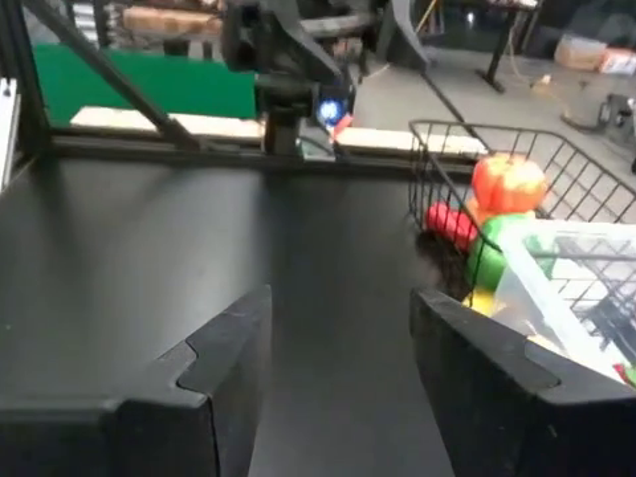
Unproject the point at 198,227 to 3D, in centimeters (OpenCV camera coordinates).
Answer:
(-14.6, -1.4, 52.5)

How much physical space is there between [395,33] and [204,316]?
0.30 meters

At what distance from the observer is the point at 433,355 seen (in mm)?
92

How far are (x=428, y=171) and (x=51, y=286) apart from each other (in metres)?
0.55

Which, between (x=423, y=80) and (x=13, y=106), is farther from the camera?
(x=423, y=80)

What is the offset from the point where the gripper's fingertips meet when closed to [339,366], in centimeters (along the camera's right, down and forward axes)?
(1.1, 9.6, 27.9)

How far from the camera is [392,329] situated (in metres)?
0.43

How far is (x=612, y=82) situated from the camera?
4.50 m

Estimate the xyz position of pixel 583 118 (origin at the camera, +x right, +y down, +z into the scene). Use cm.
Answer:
(216.8, -97.9, 353.2)

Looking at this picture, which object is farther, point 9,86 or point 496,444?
point 9,86

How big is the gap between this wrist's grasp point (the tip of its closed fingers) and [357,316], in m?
0.34

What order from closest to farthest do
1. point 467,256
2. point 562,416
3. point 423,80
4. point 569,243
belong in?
1. point 562,416
2. point 569,243
3. point 467,256
4. point 423,80

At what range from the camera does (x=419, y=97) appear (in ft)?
11.59

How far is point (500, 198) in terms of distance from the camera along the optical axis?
49.8cm

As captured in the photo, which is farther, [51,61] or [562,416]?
[51,61]

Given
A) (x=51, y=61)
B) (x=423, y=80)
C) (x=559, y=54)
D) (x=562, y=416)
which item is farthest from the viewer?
(x=559, y=54)

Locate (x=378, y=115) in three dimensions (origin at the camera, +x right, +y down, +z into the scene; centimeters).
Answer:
(42.5, -86.8, 306.6)

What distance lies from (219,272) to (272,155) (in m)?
0.26

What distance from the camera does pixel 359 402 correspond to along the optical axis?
0.36 metres

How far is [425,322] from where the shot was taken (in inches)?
3.76

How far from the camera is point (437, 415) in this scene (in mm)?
92

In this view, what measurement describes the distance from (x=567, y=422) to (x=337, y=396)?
329 mm

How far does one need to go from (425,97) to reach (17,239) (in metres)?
3.52

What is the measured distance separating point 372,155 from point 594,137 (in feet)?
11.16

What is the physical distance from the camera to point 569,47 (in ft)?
14.67

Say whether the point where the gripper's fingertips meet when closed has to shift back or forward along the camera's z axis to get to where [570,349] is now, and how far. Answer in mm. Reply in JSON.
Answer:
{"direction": "forward", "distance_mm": 134}

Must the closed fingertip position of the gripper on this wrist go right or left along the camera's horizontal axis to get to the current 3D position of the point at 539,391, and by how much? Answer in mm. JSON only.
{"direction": "right", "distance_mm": 22}
